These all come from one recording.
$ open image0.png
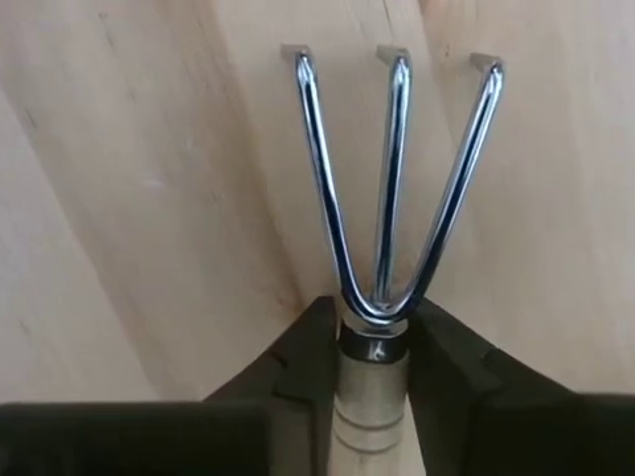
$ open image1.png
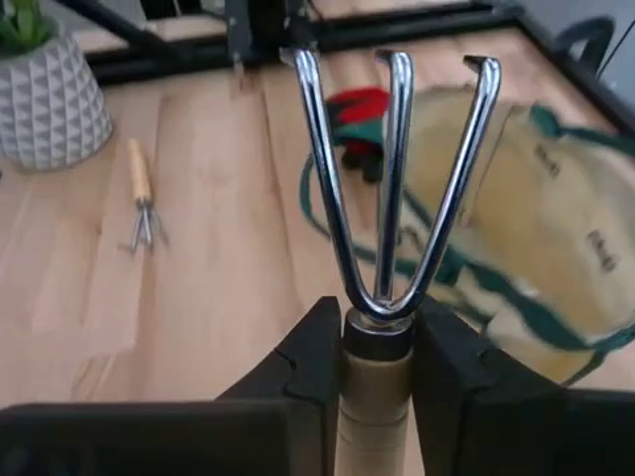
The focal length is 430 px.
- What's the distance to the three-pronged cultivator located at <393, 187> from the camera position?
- Around 9.6 cm.
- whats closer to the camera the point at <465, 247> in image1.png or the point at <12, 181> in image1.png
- The point at <465, 247> in image1.png.
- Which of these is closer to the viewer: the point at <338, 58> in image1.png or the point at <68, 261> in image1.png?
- The point at <68, 261> in image1.png.
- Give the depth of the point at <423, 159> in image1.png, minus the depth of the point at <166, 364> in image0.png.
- 22.8 cm.
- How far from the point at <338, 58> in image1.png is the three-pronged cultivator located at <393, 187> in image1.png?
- Around 56.6 cm.
